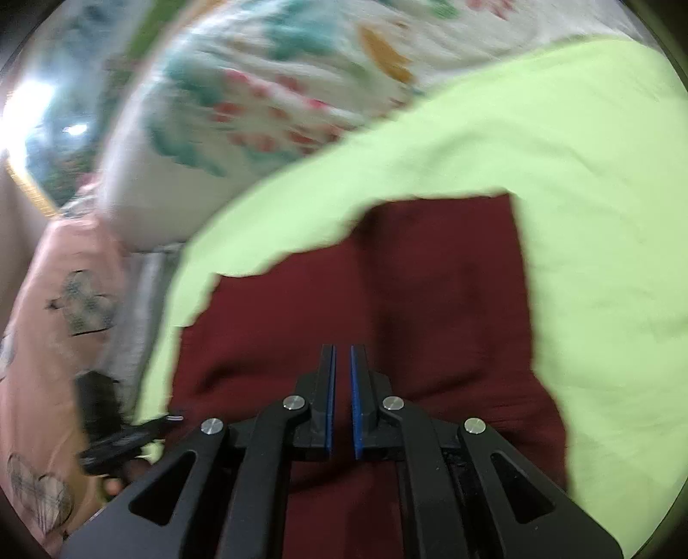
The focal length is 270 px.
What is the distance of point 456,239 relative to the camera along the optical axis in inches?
7.16

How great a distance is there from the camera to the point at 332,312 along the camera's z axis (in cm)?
21.1

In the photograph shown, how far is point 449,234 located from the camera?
0.190m

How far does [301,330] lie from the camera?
21.5 cm

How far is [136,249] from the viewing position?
641 mm

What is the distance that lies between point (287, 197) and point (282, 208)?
0.069 ft

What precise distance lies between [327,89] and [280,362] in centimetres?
40.0

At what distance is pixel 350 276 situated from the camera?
0.223 m

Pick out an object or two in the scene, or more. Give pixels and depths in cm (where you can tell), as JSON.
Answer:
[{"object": "garment", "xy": [429, 300], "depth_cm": 17.2}, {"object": "quilt", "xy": [258, 85], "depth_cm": 32.5}, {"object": "sheet", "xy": [580, 171]}]

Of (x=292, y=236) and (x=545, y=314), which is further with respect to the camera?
(x=292, y=236)

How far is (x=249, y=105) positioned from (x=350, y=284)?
0.367 metres

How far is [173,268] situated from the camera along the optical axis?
22.20 inches

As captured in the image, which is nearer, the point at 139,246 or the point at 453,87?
the point at 453,87

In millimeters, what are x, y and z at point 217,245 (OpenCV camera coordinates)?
(-244, -75, 482)

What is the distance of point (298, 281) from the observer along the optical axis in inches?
10.05

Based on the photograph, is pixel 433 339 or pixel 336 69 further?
pixel 336 69

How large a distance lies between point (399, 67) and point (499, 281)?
0.370 m

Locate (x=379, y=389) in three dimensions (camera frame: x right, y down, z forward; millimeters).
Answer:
(13, 36, 84)
